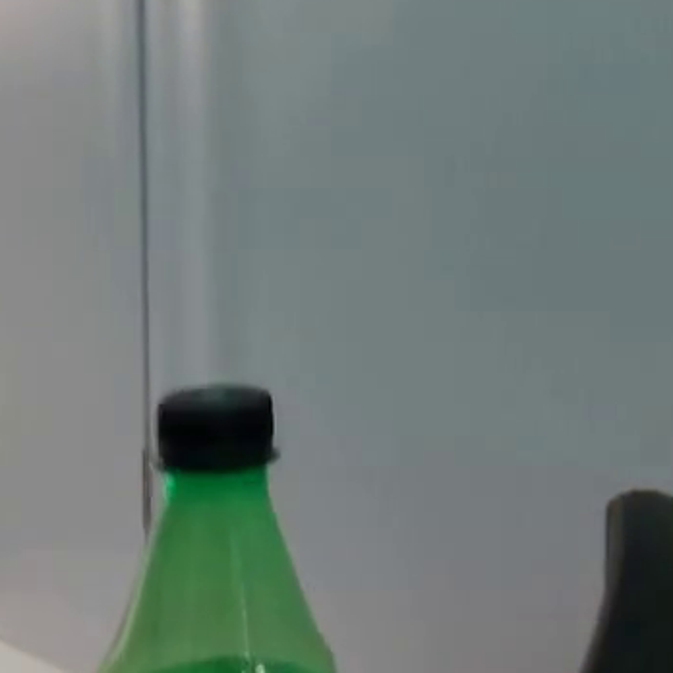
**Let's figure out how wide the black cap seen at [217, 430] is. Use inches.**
Approximately 1.1in.

